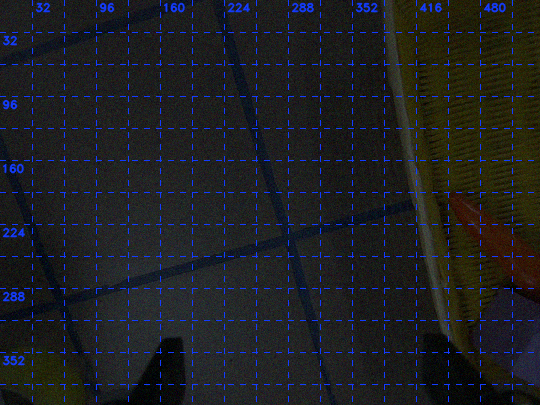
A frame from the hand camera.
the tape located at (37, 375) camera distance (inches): 14.9
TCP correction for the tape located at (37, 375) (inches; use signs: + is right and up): [-9.5, -5.2]
